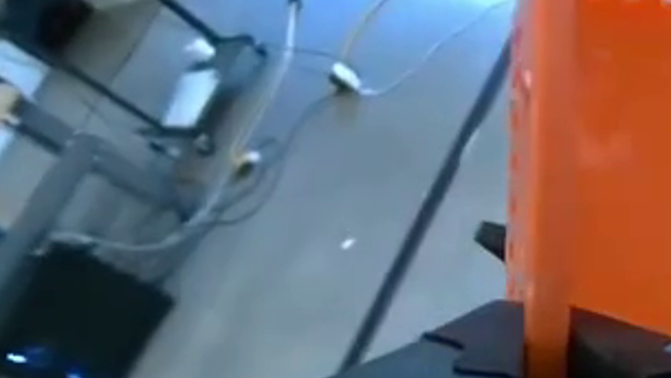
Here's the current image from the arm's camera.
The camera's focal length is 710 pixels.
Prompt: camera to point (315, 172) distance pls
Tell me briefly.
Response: From where the picture was taken, point (315, 172) is about 2.50 m away.

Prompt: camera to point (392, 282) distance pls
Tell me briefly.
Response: From where the picture was taken, point (392, 282) is about 1.93 m away.

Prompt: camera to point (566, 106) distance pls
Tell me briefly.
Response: From where the picture was taken, point (566, 106) is about 0.09 m away.

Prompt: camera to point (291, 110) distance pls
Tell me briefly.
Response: From where the picture was taken, point (291, 110) is about 2.86 m away.

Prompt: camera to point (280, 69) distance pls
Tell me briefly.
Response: From where the picture was taken, point (280, 69) is about 3.13 m away.

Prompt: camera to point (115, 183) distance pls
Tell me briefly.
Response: From where the picture was taken, point (115, 183) is about 2.94 m away.

